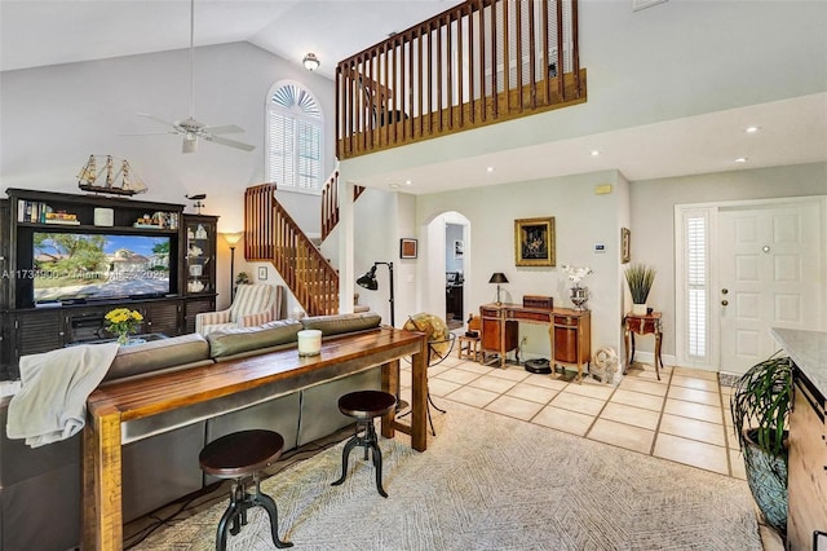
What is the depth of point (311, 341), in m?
2.145
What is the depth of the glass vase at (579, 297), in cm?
452.0
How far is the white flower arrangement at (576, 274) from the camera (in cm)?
458.2
